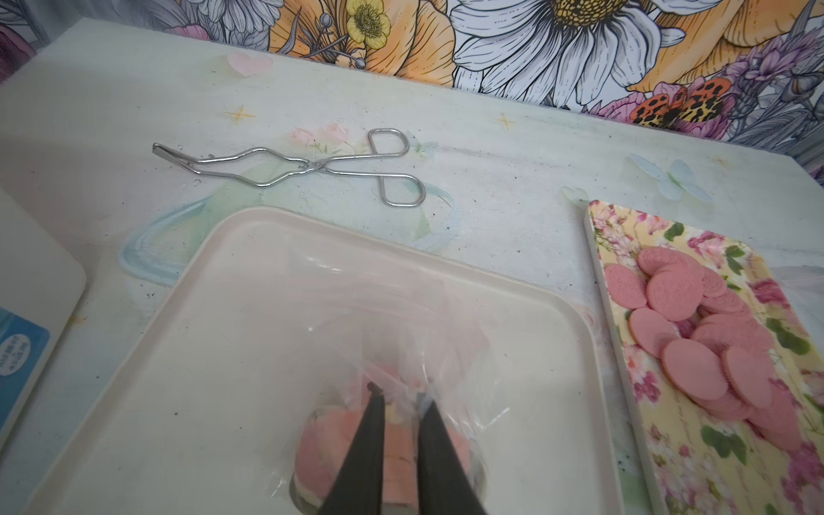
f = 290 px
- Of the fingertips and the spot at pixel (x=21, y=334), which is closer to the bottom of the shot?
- the fingertips
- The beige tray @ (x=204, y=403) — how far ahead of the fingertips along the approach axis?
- 2.0 inches
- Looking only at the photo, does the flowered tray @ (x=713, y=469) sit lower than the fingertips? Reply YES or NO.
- YES
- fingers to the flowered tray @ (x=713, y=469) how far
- 10.5 inches
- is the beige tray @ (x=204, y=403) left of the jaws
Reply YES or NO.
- YES
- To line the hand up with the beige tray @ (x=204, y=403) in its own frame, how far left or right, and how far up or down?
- left 4.6 inches / down 2.6 inches
